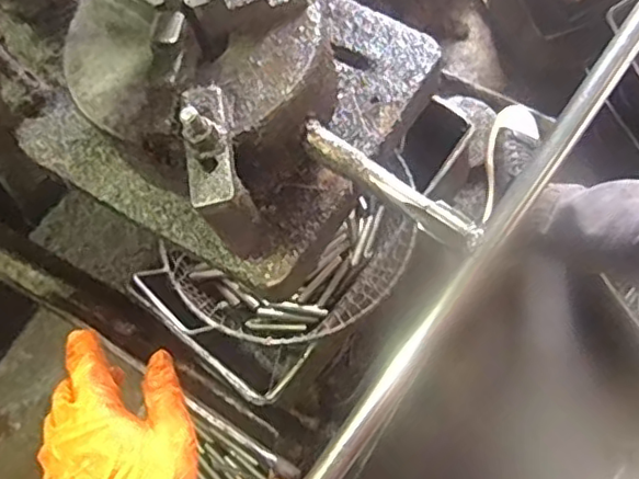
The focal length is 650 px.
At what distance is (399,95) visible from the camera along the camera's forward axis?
54.8cm

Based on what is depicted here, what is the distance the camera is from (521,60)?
66.03 inches

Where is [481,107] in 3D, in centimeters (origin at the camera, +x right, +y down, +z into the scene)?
(29.4, -23.7, 113.7)

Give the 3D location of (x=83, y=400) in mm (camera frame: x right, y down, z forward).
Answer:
(-153, 107, 456)

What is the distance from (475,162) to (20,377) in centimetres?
75.0

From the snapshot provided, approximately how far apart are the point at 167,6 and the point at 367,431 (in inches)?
12.92

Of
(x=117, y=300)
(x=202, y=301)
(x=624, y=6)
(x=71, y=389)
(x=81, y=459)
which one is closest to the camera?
(x=81, y=459)

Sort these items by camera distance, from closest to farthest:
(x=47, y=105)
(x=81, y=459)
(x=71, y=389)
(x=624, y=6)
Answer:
(x=81, y=459) < (x=71, y=389) < (x=47, y=105) < (x=624, y=6)

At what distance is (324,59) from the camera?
1.655 feet

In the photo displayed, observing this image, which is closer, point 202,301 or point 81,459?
point 81,459

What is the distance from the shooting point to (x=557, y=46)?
60.98 inches

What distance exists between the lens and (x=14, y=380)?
938mm

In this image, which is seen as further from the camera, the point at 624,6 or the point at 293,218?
the point at 624,6

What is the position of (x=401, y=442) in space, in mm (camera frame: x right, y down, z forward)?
(172, 415, 1312)

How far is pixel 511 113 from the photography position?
1.062 metres

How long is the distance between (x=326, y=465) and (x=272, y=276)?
0.147 meters

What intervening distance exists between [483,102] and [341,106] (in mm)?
666

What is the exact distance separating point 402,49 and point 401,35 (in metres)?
0.017

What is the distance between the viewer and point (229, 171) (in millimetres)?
439

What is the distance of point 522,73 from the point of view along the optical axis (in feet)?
5.624

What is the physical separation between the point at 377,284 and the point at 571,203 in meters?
0.293

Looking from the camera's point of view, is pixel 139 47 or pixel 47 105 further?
pixel 47 105

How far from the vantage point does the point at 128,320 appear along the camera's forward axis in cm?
94.6
